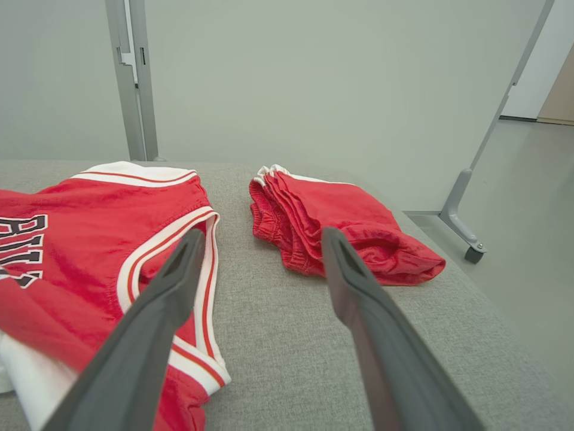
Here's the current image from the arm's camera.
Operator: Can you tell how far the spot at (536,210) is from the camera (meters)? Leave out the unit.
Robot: 1.426
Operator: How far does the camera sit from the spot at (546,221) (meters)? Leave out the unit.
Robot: 1.342
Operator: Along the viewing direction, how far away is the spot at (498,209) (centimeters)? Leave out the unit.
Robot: 139.3
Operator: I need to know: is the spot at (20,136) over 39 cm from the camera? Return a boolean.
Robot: True
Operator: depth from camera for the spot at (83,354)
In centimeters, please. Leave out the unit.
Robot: 14.6
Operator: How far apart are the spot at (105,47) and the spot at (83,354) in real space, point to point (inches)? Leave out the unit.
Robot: 27.2
